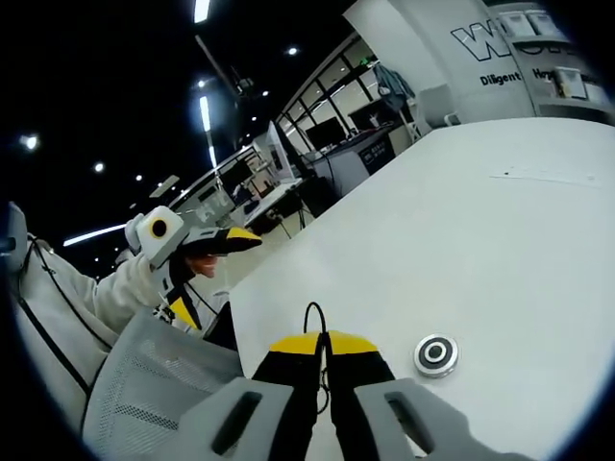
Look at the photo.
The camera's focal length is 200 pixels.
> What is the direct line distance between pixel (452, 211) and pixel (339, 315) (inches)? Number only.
10.1
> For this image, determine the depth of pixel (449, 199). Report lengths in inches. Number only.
12.9
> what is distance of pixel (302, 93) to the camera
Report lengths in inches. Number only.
158.9
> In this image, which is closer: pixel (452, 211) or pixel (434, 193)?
pixel (452, 211)
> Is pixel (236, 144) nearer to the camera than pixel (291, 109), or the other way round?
pixel (236, 144)
